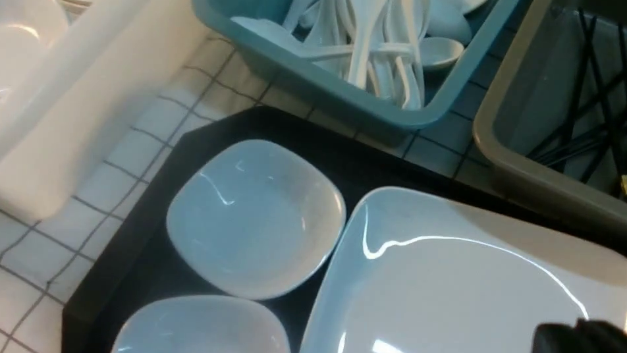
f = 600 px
proximity winner the surface at 488,106 vs the surface at 327,117:
the surface at 488,106
lens-to-surface at 87,307 distance:
442 millimetres
true distance the surface at 327,117 to the surface at 359,48:
75 millimetres
the surface at 484,347 distance from viewpoint:
436 millimetres
